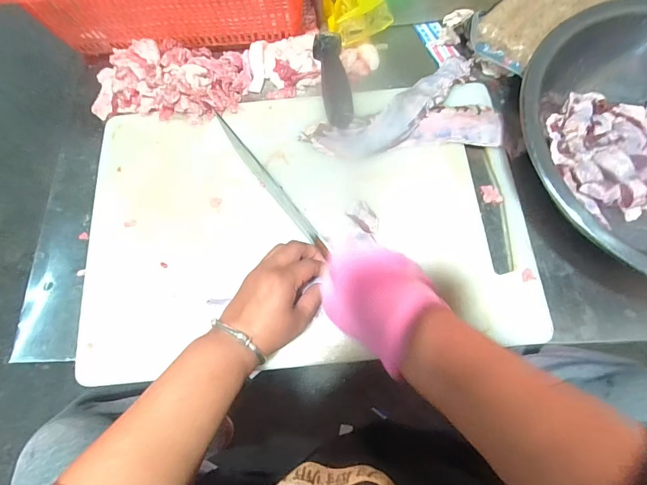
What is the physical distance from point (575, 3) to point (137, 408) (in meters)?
0.668

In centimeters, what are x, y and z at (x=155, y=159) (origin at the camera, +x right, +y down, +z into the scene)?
(-20.1, -9.9, 44.2)

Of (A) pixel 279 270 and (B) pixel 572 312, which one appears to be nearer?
(A) pixel 279 270

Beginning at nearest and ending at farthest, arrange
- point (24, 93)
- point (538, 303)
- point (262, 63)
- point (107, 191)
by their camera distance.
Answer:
point (538, 303) < point (107, 191) < point (262, 63) < point (24, 93)

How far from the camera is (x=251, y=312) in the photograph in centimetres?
31.6

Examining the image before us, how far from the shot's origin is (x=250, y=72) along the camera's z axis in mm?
478

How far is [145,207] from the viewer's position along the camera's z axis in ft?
1.375

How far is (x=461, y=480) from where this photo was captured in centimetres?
29.7

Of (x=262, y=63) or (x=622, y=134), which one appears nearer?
(x=622, y=134)

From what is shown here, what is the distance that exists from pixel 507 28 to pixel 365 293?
0.417 m

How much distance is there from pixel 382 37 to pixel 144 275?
1.399ft

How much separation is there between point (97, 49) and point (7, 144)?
2.289 feet

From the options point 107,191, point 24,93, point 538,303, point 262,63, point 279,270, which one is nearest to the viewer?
point 279,270

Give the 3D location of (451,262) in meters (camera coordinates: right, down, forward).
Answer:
(0.137, 0.022, 0.398)

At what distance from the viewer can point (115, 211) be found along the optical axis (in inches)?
16.45

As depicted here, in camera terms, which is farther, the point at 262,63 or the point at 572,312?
the point at 262,63

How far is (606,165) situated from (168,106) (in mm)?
503

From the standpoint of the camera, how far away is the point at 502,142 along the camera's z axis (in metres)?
0.435

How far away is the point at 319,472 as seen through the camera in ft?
0.831

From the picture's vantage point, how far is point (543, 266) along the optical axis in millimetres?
403

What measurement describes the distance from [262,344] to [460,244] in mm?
236

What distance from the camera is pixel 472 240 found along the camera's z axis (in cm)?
40.7

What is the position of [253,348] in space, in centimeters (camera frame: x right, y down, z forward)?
(-5.9, 8.9, 31.0)
